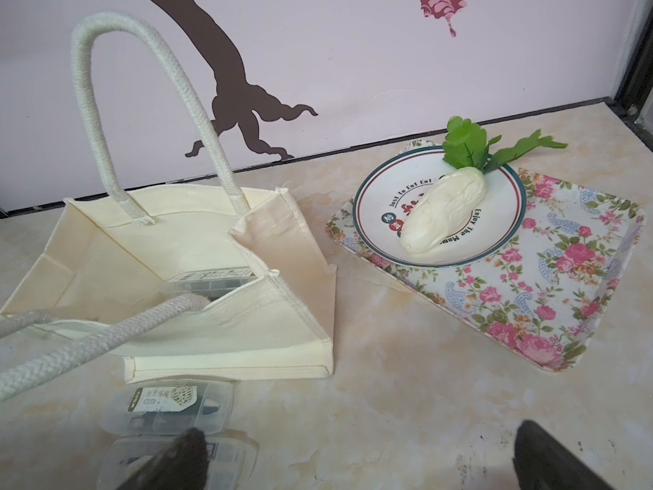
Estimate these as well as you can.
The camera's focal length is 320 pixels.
Query: Tapping the plate at (497, 228) on its right edge sends it which way, away from the centre or toward the centre of the image?
Result: Toward the centre.
Query: For someone facing the lens head-on, which arm, right or left, could reach the white radish at (443, 207) without crossing their body?
Result: Left.
